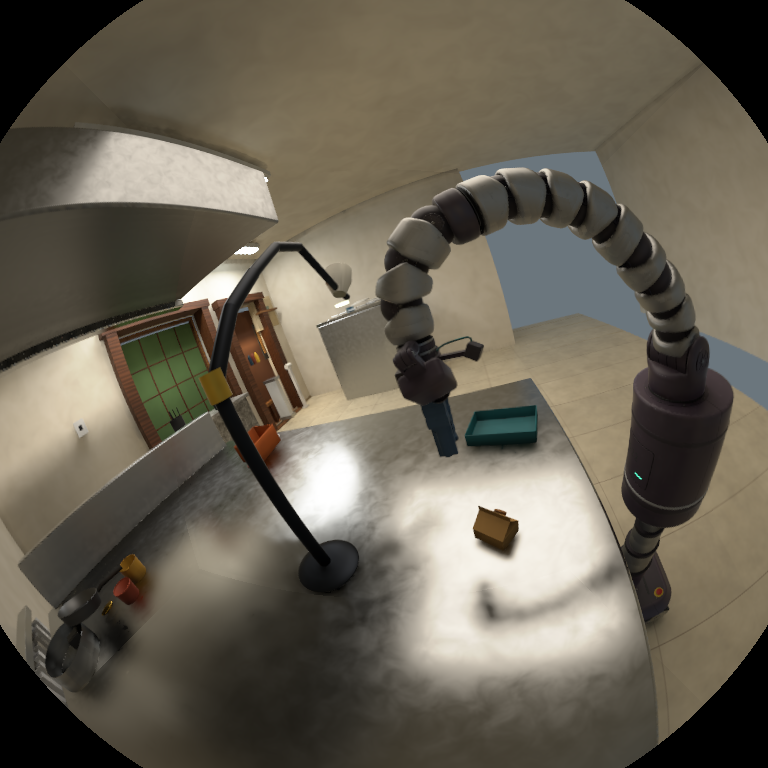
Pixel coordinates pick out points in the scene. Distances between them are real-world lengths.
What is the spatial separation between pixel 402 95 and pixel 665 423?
316.9cm

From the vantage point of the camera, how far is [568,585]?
1.136 ft

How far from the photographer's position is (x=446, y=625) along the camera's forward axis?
38.0cm

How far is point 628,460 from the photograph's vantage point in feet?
1.618

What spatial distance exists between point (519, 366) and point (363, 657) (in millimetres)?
4026

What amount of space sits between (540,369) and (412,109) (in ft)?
11.907

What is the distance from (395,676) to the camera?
0.295 metres

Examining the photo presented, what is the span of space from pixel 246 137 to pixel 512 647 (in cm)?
336.0

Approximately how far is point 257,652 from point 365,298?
5.281 meters

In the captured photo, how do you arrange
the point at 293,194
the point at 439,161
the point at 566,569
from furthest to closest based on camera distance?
the point at 439,161
the point at 293,194
the point at 566,569

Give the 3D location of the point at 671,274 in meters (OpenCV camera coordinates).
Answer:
(0.522, -0.199, 0.266)

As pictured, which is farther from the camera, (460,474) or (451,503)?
(460,474)

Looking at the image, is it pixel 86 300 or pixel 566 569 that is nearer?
pixel 566 569

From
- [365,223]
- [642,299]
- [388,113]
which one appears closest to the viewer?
[642,299]

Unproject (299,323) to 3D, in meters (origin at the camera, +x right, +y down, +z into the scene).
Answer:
(-1.844, -1.320, 5.673)

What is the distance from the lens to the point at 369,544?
2.194ft

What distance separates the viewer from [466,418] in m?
1.146

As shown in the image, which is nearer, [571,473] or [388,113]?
[571,473]

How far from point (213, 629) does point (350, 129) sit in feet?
12.406

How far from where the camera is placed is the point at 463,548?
1.825 feet

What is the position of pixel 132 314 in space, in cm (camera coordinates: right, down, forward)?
(-198.7, -54.9, 146.0)

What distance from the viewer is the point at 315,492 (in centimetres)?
99.7

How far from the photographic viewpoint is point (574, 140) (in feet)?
8.363
